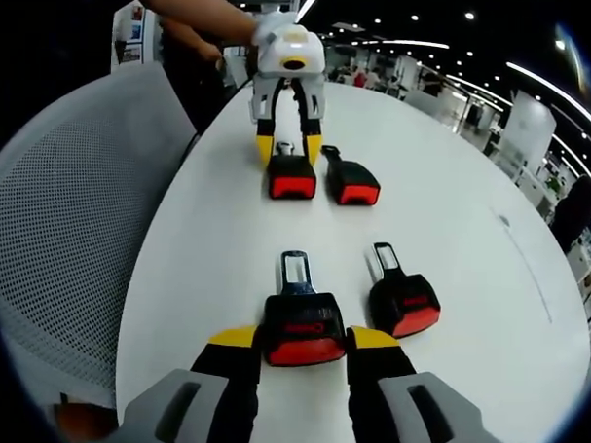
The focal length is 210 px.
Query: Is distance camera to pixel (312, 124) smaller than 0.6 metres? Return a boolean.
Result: true
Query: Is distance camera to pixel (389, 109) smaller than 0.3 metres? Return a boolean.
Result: false
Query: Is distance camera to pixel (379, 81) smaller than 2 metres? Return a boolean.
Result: false
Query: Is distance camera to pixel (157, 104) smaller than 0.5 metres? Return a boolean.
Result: true
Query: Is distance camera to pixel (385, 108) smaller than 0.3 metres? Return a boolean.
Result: false
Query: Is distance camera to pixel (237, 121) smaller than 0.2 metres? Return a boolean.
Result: false
